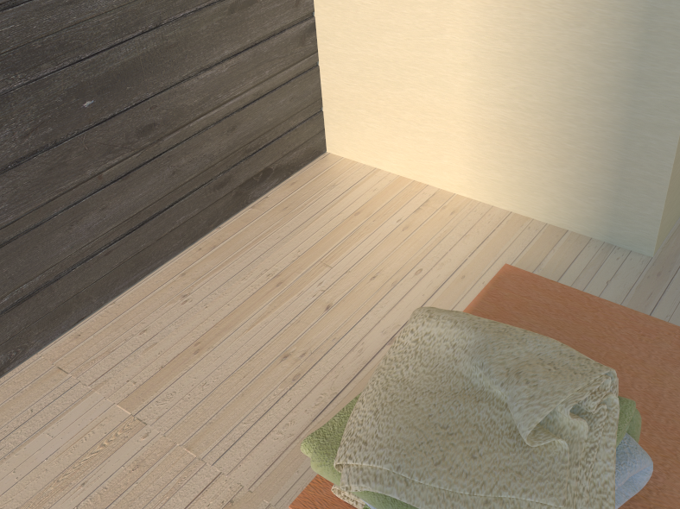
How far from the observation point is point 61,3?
130 cm

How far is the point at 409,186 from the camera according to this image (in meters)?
1.89

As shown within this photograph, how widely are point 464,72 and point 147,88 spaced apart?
67 centimetres

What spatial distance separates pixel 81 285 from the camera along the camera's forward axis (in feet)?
5.04

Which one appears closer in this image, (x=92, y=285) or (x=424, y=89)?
(x=92, y=285)

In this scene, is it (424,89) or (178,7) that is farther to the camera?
(424,89)

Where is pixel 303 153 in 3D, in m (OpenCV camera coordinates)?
(-0.09, -0.26, 1.98)

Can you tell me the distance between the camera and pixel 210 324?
1.53m

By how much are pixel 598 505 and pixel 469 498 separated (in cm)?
17

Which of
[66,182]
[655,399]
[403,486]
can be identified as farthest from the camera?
[66,182]

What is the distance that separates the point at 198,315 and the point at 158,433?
0.30m

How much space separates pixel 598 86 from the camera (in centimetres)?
148

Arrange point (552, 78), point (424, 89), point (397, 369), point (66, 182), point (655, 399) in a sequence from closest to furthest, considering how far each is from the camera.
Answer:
point (397, 369) < point (655, 399) < point (66, 182) < point (552, 78) < point (424, 89)

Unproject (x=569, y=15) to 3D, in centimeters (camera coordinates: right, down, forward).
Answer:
(44, -46, 144)

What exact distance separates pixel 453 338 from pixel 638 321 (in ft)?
1.53

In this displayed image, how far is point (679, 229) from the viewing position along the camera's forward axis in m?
1.68

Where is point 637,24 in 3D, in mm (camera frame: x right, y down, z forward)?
(542, -420, 1372)

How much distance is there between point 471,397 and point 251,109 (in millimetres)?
927

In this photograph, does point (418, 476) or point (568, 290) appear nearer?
point (418, 476)

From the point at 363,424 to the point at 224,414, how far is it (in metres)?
0.34

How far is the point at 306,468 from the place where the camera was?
1.24 m

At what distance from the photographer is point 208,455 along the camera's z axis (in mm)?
1276

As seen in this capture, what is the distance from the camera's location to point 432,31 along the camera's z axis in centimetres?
165
